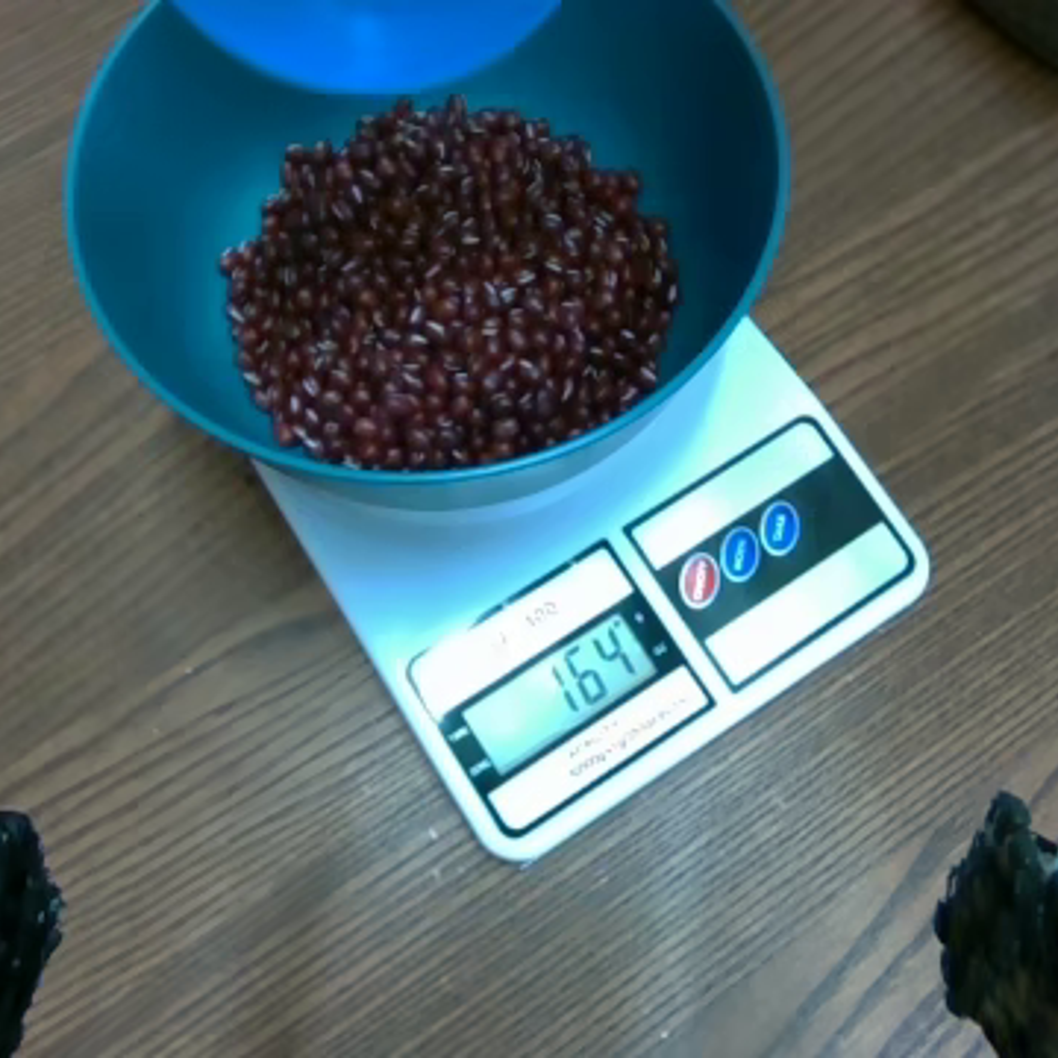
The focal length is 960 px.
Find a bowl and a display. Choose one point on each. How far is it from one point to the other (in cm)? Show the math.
Bowl: pixel (642, 72), depth ≈ 26.4 cm
Display: pixel (595, 665), depth ≈ 26.6 cm
Difference in the image plane ≈ 16.5 cm
Depth difference = 26.6 − 26.4 = 0.2 cm
Distance = √(difference in the image plane² + depth difference²) = √(16.5² + 0.2²) = 16.5 cm
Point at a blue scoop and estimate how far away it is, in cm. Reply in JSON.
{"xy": [342, 45], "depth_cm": 27.0}
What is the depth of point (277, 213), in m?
0.279
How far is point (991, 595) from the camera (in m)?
0.288
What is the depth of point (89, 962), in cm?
25.7
